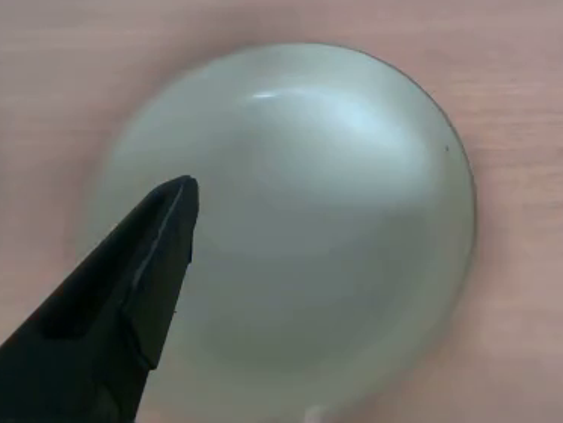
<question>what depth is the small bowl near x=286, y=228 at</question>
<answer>roughly 0.225 m</answer>
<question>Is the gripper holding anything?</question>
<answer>No, the gripper does not appear to be holding anything.</answer>
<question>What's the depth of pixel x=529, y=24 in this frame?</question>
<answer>roughly 0.249 m</answer>
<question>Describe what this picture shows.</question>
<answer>A dark gripper finger reaches in over a pale green, round, empty dish that sits on a pinkish-brown surface with a wood-like grain.</answer>
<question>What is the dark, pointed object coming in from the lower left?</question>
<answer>A finger of the gripper</answer>
